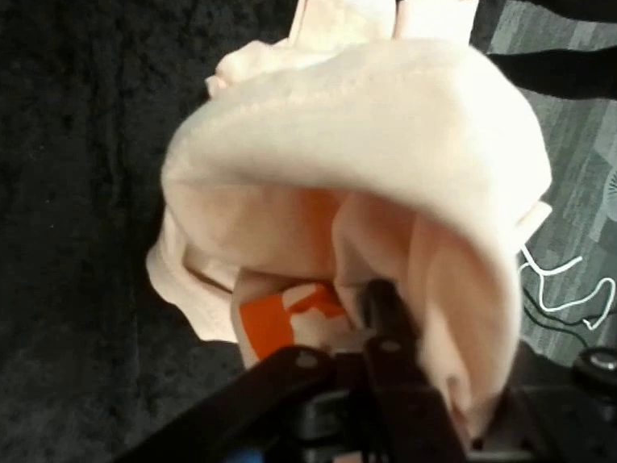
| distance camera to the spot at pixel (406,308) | 14.3 centimeters. |
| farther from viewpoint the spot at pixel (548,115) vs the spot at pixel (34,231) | The spot at pixel (548,115). |
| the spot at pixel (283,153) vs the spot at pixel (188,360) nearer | The spot at pixel (283,153). |
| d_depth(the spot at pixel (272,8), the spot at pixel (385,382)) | 21.3 centimeters. |
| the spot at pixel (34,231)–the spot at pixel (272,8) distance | 16.8 centimeters. |
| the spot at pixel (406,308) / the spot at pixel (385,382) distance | 3.9 centimeters. |
